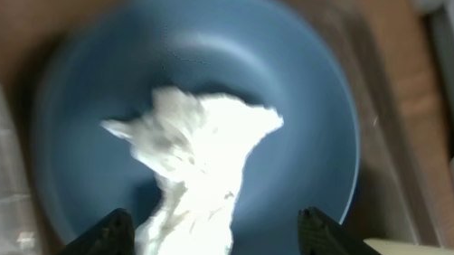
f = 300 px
**Question:** How far ahead, along the approach direction, is the blue bowl at (203, 36) from the gripper fingers in centimeters? A rough figure will do. Just the number.
**Answer:** 15

**Question:** Is the blue bowl at (203, 36) higher or lower than the gripper's aim point in the wrist camera, and by what distance in centimeters? A rough figure will do. Just the number. Positive means up.
**Answer:** 3

